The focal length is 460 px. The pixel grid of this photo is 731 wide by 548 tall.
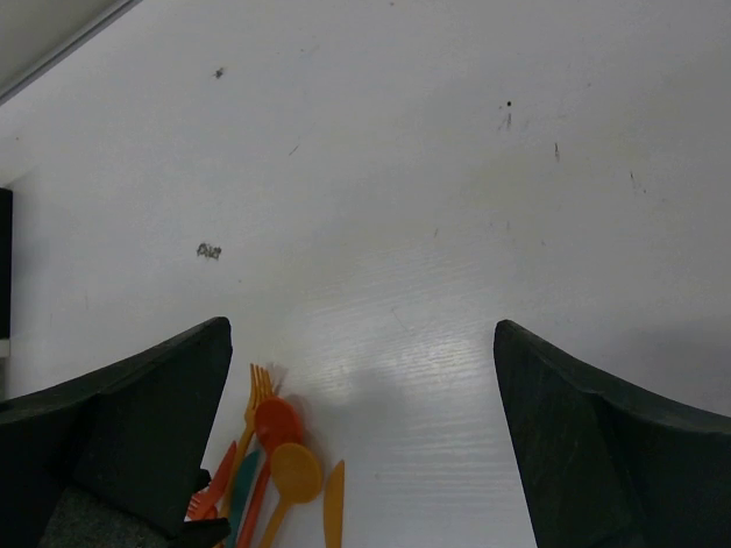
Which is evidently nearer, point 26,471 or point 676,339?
point 26,471

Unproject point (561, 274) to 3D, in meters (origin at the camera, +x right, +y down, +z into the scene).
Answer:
(0.111, 0.000, 0.254)

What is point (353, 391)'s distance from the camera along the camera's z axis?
1.011ft

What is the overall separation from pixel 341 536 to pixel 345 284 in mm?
166

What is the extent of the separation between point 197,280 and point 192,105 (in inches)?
6.72

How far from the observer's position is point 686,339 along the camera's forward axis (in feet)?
0.726

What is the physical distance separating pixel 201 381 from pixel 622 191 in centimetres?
23.2

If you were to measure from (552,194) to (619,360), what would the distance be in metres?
0.099

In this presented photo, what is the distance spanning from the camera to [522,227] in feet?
0.881

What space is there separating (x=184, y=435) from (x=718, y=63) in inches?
11.74

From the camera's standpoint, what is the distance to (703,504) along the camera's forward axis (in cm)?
5.5

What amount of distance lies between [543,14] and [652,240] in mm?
157

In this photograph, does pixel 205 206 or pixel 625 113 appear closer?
pixel 625 113

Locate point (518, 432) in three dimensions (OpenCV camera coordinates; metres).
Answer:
(0.041, 0.042, 0.121)

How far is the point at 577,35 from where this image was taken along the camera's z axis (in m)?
0.268

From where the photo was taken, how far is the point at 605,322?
240 mm

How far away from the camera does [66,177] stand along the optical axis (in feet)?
1.717

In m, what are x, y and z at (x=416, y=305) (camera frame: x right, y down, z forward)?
(0.033, 0.020, 0.295)

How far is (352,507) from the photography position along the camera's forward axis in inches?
11.68

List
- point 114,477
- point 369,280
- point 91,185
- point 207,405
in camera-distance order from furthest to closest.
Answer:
point 91,185 → point 369,280 → point 207,405 → point 114,477

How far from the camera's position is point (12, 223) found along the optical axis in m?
0.566

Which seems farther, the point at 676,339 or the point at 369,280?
the point at 369,280

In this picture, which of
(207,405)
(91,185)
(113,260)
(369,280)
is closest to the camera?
(207,405)
